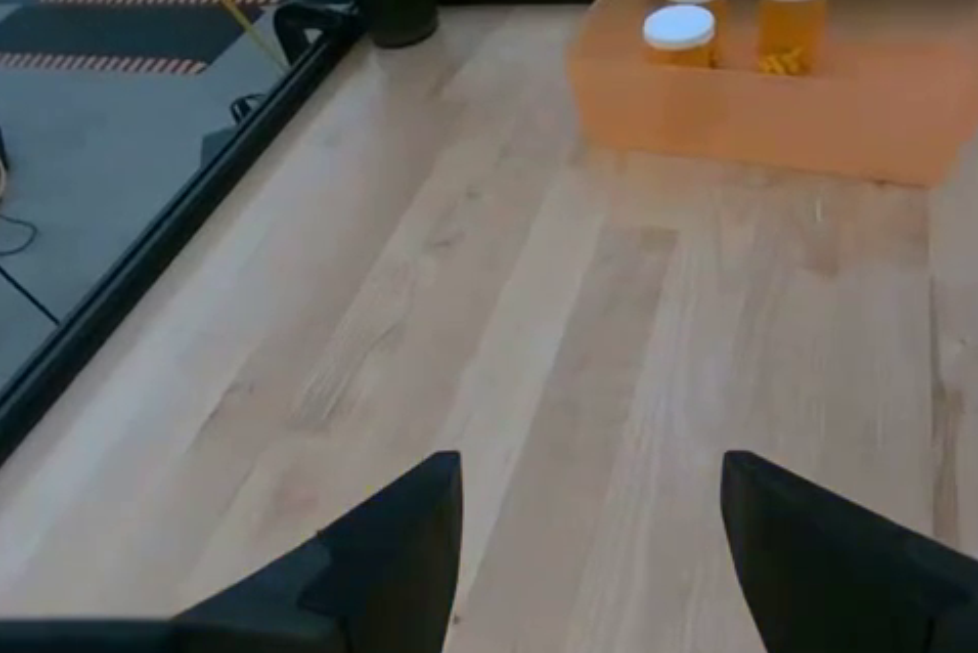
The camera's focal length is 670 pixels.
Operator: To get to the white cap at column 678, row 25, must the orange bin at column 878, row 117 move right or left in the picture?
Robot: Left
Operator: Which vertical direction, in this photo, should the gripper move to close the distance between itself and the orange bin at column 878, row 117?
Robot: Up
